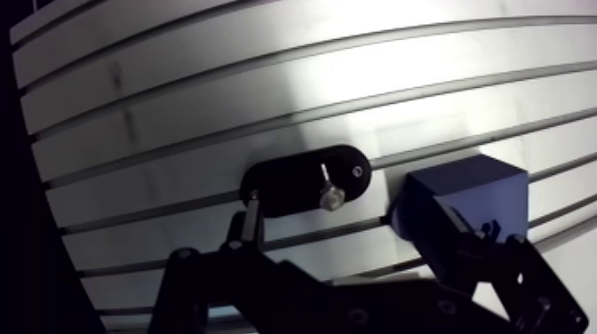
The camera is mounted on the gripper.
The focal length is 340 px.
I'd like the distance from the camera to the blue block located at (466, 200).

The depth is 20 centimetres.

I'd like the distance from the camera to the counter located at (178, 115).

The depth is 26 centimetres.

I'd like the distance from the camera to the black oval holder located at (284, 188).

The depth is 26 centimetres.

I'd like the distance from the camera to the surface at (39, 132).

The depth is 27 centimetres.

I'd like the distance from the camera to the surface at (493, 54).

The depth is 24 centimetres.

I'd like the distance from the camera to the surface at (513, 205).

The depth is 20 centimetres.

